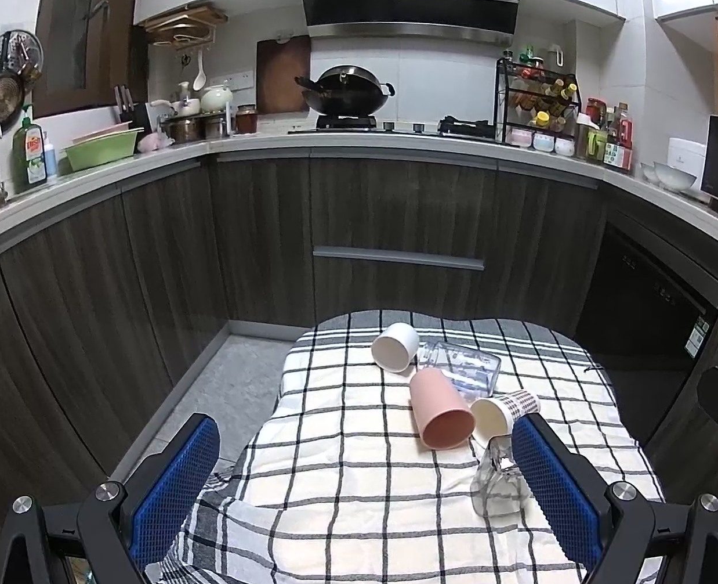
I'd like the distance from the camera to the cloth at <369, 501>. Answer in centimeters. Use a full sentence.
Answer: The cloth at <369, 501> lies at roughly 36.0 centimetres from the camera.
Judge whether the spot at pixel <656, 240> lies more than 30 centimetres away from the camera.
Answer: Yep
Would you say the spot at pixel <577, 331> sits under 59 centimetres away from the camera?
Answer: Nope
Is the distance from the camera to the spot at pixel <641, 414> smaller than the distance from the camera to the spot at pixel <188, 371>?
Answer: Yep
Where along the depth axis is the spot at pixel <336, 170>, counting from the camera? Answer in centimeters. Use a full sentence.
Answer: Seen from the camera, the spot at pixel <336, 170> lies at a depth of 109.4 centimetres.
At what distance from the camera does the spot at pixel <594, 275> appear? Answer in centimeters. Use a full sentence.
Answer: The spot at pixel <594, 275> has a depth from the camera of 102.9 centimetres.
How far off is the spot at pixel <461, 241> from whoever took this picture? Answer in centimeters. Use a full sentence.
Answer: From where the picture was taken, the spot at pixel <461, 241> is about 113.0 centimetres away.
